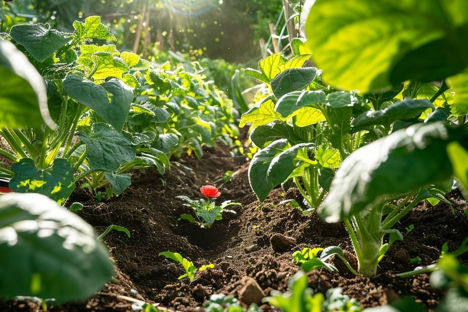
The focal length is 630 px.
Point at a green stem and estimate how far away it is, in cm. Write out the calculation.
Position in the image: (353, 239)
Endpoints: (346, 218), (358, 274)
Apparent size = √((358 - 346)² + (274 - 218)²) = 57 px
Physical size ≈ 8.2 cm
Distance from the camera = focal length · physical size / apparent size = 630 · 8.2 / 57 = 90.6 cm
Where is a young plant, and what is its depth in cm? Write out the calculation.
Position in the image: (206, 207)
Endpoints: (180, 216), (240, 203)
Apparent size = √((240 - 180)² + (216 - 203)²) = 61 px
Physical size ≈ 13.7 cm
Distance from the camera = focal length · physical size / apparent size = 630 · 13.7 / 61 = 141.5 cm
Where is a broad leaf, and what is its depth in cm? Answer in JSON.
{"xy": [28, 251], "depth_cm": 62.7}
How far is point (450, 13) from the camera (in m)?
0.62
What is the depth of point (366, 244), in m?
0.90
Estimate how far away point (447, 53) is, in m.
0.65
